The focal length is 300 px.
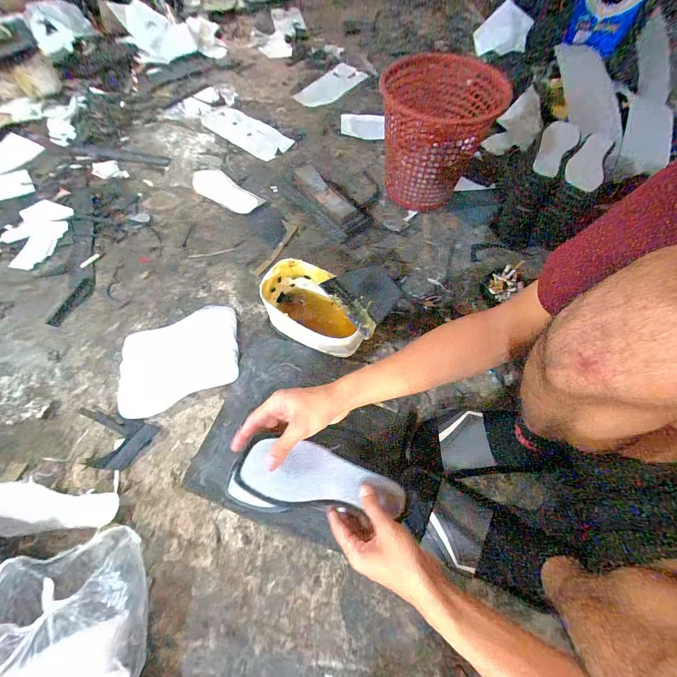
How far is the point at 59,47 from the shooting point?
1025 millimetres

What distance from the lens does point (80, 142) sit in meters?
0.879

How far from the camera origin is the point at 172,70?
41.25 inches

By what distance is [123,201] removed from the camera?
31.04 inches

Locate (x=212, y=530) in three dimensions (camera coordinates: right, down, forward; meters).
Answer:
(-0.204, 0.311, 0.490)

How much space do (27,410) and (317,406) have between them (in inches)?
22.29

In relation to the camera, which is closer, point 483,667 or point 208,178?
point 483,667

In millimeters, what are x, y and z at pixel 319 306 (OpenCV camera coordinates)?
(-42, -69, 664)

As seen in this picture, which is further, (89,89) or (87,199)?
(89,89)

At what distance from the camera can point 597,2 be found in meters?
0.931

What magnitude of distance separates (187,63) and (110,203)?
68.1 centimetres

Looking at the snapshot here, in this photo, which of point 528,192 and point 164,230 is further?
point 164,230

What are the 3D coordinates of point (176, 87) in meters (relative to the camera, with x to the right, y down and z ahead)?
(-0.561, -0.869, 1.050)

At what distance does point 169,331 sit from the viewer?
613 millimetres

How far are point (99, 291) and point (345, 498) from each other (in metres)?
0.674

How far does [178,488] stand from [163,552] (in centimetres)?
9.1

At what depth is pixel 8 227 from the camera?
28.62 inches

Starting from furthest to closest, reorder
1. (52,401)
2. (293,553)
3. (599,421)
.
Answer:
(52,401), (293,553), (599,421)

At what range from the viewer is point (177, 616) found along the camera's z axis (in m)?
0.446

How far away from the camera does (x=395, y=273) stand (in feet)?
2.293

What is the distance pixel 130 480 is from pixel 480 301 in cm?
74.8

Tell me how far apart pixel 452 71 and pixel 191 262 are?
74.2cm

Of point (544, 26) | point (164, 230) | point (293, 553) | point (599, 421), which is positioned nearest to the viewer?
point (599, 421)
